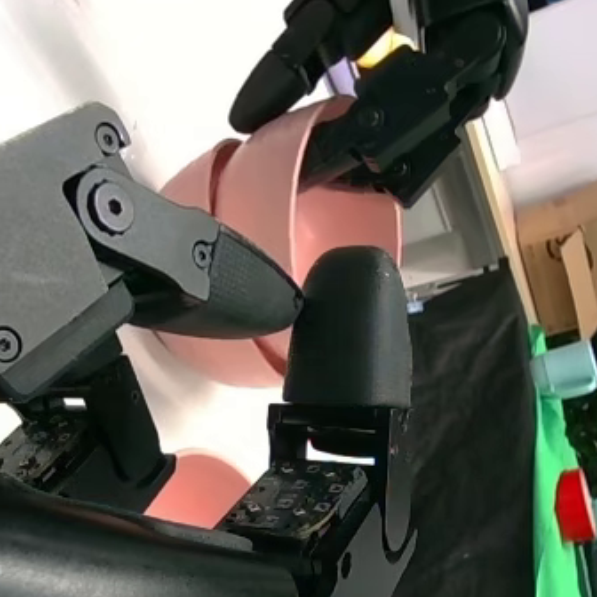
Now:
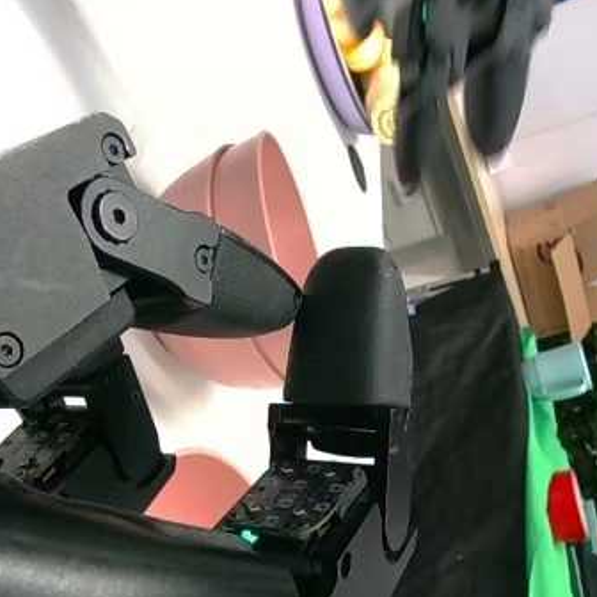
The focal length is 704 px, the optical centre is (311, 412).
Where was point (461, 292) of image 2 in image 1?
[468, 289]
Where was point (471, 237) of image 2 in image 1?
[480, 233]
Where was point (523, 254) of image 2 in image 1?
[532, 251]
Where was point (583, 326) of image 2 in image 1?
[593, 323]
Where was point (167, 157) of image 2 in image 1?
[171, 153]
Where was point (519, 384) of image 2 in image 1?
[527, 382]
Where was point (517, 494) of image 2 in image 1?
[525, 493]
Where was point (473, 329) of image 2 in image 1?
[481, 326]
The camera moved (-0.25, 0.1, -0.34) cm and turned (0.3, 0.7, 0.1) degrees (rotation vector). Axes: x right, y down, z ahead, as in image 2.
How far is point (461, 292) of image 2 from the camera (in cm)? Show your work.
In image 1: (468, 289)
Lens distortion: small
Corrected for the turn = (468, 289) rotated by (-0.3, -0.7, -0.1) degrees = (459, 293)
Shift in x = 459 - 461 = -2 px, too small to triangulate
Depth by eye ~ 109.1 cm
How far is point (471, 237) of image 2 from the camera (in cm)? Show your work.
In image 1: (480, 233)
Lens distortion: small
Corrected for the turn = (480, 233) rotated by (-0.3, -0.7, -0.1) degrees = (470, 237)
Shift in x = 470 - 471 = -1 px, too small to triangulate
Depth by eye ~ 200.8 cm
